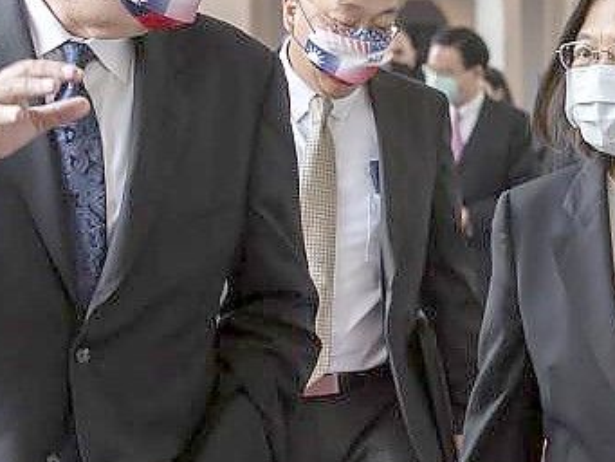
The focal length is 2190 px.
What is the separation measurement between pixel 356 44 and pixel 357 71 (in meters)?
0.06

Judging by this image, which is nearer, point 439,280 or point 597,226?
point 597,226

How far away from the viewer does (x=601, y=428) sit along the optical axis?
3.08 metres

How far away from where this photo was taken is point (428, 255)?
4608 millimetres

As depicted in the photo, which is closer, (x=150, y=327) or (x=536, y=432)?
(x=150, y=327)

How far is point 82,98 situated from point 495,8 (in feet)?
103

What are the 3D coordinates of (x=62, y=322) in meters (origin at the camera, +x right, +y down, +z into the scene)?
(-0.29, 0.11, 2.61)

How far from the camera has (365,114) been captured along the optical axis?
15.0ft

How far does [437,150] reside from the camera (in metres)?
4.60

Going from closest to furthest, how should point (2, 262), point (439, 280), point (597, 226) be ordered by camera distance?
point (2, 262) → point (597, 226) → point (439, 280)

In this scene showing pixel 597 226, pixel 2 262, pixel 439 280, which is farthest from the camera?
pixel 439 280

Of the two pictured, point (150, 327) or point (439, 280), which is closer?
point (150, 327)

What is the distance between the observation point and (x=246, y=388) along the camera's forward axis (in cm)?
279

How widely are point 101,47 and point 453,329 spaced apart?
1.99 m

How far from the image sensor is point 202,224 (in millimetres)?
2716

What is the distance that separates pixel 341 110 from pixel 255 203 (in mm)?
1755

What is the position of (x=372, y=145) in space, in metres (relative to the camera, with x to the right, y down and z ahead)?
(0.13, -0.18, 4.53)

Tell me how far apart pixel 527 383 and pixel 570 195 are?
29cm

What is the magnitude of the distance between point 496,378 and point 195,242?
2.11ft

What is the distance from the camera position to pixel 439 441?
4406mm

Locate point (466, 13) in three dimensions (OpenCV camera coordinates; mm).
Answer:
(2757, -3775, 38068)

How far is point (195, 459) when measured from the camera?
2730 millimetres

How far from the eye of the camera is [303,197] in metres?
4.43
